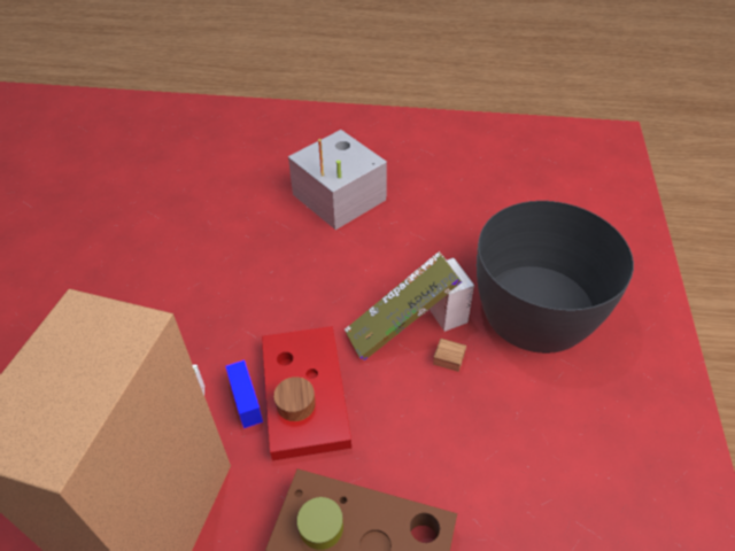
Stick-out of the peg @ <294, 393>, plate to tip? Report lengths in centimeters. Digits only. 2.1
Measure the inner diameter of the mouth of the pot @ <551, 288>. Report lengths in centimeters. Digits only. 16.8
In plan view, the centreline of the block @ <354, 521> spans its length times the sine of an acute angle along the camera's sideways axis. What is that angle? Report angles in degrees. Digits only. 73
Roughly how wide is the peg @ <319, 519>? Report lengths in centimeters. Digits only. 4.0
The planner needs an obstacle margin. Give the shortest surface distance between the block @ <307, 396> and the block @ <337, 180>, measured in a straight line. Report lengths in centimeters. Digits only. 18.4
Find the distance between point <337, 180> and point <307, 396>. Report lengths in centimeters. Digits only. 31.6
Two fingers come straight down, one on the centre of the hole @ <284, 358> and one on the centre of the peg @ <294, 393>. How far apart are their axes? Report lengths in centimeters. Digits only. 6.1
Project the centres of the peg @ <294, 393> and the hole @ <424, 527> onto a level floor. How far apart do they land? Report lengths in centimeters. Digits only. 18.8
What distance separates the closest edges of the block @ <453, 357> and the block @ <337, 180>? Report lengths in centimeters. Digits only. 23.9
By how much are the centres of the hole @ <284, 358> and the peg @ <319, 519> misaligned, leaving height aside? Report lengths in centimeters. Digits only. 20.2
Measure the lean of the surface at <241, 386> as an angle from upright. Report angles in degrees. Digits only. 90
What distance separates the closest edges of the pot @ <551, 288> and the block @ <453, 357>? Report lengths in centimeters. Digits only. 4.3
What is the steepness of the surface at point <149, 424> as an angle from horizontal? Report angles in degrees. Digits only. 90
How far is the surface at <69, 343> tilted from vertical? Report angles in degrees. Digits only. 90
